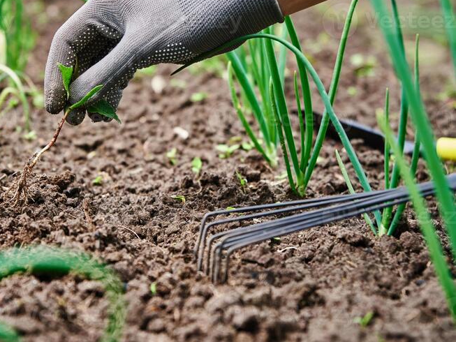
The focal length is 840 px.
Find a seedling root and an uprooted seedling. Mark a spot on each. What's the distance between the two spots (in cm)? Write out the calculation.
Seedling root: at (35, 161), depth ≈ 66.0 cm
Uprooted seedling: at (91, 108), depth ≈ 67.7 cm
Difference in the image plane ≈ 6.0 cm
Depth difference = 67.7 − 66.0 = 1.7 cm
Distance = √(difference in the image plane² + depth difference²) = √(6.0² + 1.7²) = 6.2 cm
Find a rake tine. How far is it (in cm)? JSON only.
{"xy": [308, 222], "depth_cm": 57.7}
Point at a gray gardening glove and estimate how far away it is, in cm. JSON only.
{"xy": [153, 30], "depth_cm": 66.0}
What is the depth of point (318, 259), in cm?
61.6
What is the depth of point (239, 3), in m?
0.65
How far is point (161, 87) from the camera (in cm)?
100.7
